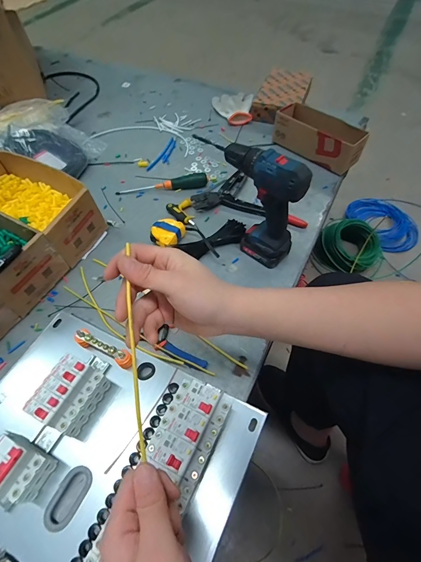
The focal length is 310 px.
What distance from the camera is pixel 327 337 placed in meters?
0.34

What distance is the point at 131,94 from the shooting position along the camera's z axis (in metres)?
1.10

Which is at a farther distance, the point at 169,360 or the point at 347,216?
the point at 347,216

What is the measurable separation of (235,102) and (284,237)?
25.10 inches

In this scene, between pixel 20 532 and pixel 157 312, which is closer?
pixel 157 312

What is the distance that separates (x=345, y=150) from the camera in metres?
0.76

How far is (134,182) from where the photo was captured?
0.81m

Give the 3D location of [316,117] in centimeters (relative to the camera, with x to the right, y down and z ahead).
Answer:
(29.3, -45.3, 85.5)

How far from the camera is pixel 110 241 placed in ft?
2.27

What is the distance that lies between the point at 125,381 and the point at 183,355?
0.331ft

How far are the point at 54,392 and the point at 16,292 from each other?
22.3 centimetres

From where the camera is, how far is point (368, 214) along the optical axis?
134.8 cm

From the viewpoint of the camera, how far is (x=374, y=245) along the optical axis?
1.23 metres

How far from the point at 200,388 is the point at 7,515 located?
29.8cm

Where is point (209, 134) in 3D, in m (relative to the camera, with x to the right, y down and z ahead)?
(-0.003, -0.442, 0.929)

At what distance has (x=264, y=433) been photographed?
33.30 inches

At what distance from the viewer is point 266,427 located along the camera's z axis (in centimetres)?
85.7

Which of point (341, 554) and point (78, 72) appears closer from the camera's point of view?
point (341, 554)

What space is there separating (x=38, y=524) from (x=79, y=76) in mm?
1384

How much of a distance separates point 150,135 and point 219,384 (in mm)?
782

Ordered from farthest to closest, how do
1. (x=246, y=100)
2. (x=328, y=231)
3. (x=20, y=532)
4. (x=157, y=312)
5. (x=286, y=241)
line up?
(x=328, y=231) > (x=246, y=100) > (x=286, y=241) > (x=20, y=532) > (x=157, y=312)

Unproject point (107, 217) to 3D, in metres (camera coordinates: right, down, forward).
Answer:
(-0.245, -0.152, 0.733)

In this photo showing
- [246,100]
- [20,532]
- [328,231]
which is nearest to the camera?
[20,532]
